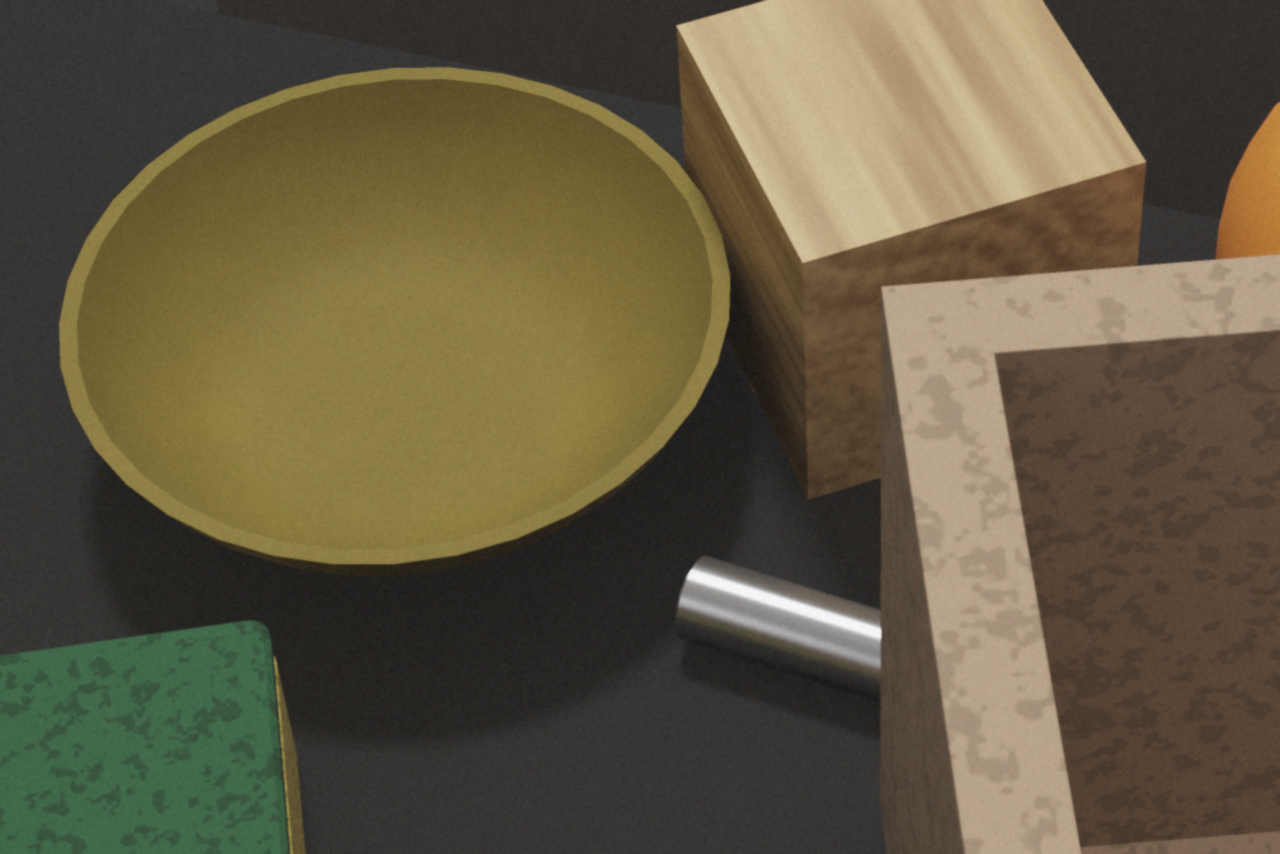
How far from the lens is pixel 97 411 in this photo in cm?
56.3

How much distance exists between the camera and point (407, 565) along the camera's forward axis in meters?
0.540

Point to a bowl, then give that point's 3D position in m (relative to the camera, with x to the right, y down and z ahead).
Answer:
(395, 319), at (-0.043, -0.019, 0.605)

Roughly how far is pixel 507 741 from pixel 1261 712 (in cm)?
12.3

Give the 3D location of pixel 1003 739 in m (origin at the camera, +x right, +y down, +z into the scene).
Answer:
(0.043, 0.037, 0.399)

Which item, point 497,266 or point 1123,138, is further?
point 497,266

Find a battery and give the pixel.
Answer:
(782, 626)

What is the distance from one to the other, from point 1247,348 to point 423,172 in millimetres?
213

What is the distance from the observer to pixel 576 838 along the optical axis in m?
0.536

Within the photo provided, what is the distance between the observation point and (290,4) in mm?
1059

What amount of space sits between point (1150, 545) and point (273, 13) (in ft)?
2.099

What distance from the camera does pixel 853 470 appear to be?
0.577 m

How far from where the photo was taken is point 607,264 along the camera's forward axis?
0.601 metres

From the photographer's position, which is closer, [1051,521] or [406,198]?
[1051,521]

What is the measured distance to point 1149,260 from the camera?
0.610 meters

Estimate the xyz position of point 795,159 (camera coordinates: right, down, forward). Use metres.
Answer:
(0.025, -0.043, 0.549)

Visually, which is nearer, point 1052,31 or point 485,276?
point 1052,31

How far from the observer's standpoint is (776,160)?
1.800ft

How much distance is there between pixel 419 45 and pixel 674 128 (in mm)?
426
